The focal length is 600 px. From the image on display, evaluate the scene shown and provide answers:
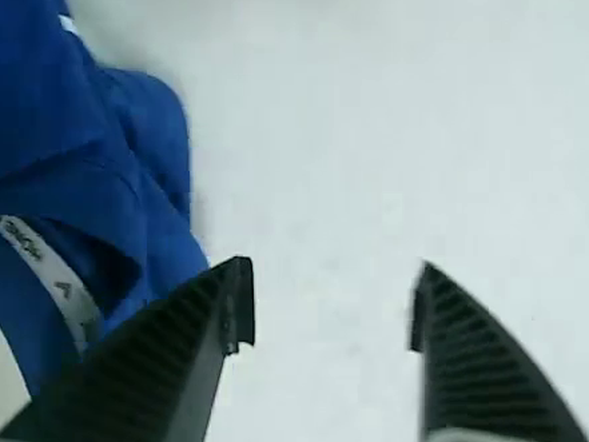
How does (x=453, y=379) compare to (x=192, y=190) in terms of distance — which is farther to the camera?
(x=192, y=190)

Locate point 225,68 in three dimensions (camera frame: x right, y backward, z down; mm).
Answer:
(-23, -196, -50)

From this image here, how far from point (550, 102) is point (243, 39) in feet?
0.34

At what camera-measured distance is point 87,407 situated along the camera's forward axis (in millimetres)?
91

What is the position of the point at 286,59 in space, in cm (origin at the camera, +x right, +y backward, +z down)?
(-0.3, -19.6, -5.3)

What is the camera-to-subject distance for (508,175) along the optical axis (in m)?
0.21

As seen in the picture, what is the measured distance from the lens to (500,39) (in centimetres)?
19.3

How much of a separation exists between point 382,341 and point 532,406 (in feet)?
0.47

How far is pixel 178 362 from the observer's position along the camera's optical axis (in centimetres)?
10.3

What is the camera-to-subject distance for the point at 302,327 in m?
0.23

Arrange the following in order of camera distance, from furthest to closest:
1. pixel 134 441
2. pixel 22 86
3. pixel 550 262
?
pixel 550 262
pixel 22 86
pixel 134 441

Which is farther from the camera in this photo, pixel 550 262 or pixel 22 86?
pixel 550 262

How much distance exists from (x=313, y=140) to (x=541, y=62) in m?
0.08

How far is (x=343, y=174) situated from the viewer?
210 mm

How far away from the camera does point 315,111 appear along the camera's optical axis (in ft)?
0.66

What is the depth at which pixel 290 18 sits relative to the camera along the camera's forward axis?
191 millimetres

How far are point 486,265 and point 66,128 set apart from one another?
0.15 m

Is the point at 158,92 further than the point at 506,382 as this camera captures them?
Yes

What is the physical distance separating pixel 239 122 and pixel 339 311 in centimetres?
7.9

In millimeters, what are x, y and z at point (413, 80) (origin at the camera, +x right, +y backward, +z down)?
(40, -199, -47)

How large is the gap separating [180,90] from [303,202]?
0.187 feet

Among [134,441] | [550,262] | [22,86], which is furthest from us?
[550,262]

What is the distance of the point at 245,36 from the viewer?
19.3 centimetres
